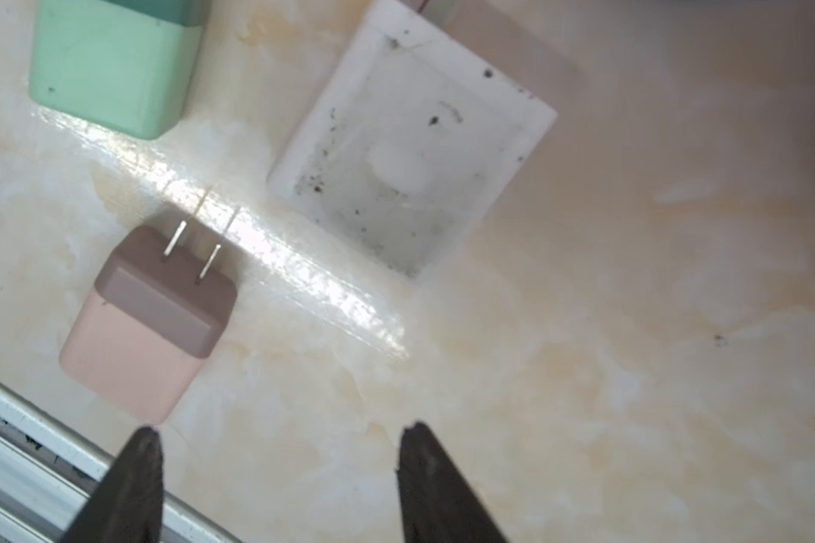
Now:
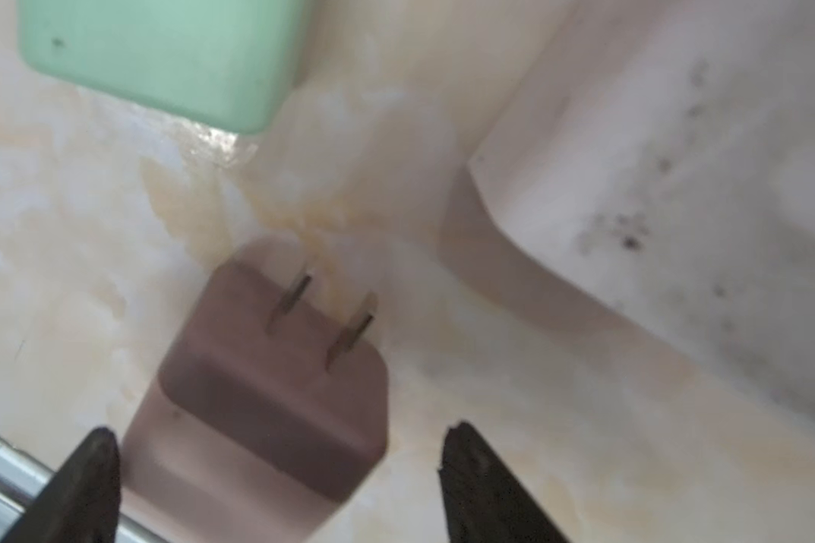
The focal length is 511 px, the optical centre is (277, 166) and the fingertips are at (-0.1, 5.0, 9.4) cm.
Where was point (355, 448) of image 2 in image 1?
[213, 329]
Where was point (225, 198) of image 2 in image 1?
[142, 187]
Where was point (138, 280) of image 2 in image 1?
[84, 241]
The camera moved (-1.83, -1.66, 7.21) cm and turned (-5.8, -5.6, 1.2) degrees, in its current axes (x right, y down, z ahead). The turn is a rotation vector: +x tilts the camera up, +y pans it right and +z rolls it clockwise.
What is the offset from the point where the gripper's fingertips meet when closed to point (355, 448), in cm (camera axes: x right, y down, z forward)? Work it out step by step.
Same point in image 1: (213, 329)
Lens distortion: small
Without the rotation = (213, 329) rotated by (5.8, 5.6, -1.2) degrees = (267, 273)
Shift in y = 273 − 448 = -175 px
Pixels from centre = 273 − 166 = 107 px
Depth = (focal length × move down − pixels from centre × move ahead) / shift = (511 × (-1.66) − 107 × 7.21) / (-175) = (-848.26 − 771.47) / (-175) = -1619.73 / (-175) = 9.3 cm
Right of the camera ≈ 1.4 cm
Down from the camera ≈ 4.8 cm
From the fingertips = (right, down, depth) − fingertips = (1.4, 4.8, 9.3) − (-0.1, 5.0, 9.4) = (1.5, -0.2, -0.1) cm
Would the fingertips close on that exact spot? yes
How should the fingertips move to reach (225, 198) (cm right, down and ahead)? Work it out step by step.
Same point in image 1: (142, 187)
Lens distortion: small
Without the rotation = (142, 187) rotated by (5.8, 5.6, -1.2) degrees = (194, 138)
Shift in y = 138 − 198 = -60 px
Pixels from centre = 138 − 166 = -28 px
Depth = (focal length × move down − pixels from centre × move ahead) / shift = (511 × (-1.66) − (-28) × 7.21) / (-60) = (-848.26 − (-201.88)) / (-60) = -646.38 / (-60) = 10.8 cm
Right of the camera = (x − centre x) × depth / focal length = (225 − 277) × 10.8 / 511 = -1.1 cm
Down from the camera = (y − centre y) × depth / focal length = (198 − 166) × 10.8 / 511 = 0.7 cm
From the fingertips = (right, down, depth) − fingertips = (-1.1, 0.7, 10.8) − (-0.1, 5.0, 9.4) = (-1.0, -4.3, 1.4) cm
Would the fingertips close on that exact spot? no
